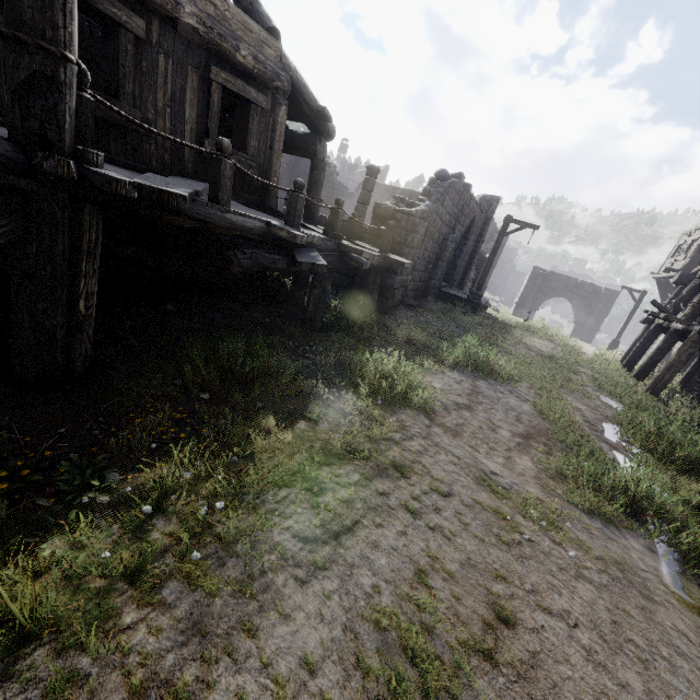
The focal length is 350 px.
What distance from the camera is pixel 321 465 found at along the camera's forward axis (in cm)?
341

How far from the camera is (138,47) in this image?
5.09m

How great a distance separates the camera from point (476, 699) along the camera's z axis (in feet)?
6.50

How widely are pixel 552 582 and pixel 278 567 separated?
2.28 meters

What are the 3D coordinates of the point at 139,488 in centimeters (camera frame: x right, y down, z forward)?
(-163, 107, 271)

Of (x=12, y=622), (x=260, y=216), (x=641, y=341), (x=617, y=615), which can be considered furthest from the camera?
(x=641, y=341)

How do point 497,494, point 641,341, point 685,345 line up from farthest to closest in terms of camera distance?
1. point 641,341
2. point 685,345
3. point 497,494

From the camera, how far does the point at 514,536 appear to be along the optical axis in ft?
10.8

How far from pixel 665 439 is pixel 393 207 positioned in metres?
8.42

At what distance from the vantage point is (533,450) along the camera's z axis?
5055 millimetres

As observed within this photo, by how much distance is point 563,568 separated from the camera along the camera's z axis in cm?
308

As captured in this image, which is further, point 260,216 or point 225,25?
point 225,25

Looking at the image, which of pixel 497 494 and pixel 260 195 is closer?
pixel 497 494

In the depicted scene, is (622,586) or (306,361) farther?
(306,361)

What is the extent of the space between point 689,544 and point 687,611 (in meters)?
1.23

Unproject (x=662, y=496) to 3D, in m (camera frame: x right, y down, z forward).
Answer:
(3.64, 1.70, 4.08)

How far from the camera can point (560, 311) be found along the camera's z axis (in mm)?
74875

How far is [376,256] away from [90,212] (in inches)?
242

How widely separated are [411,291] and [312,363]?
9137 mm

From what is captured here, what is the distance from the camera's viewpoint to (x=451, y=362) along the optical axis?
295 inches

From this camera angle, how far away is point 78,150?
3.09 m

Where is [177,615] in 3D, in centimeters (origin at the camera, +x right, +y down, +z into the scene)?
(-94, 145, 191)

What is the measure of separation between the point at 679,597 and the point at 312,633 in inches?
135
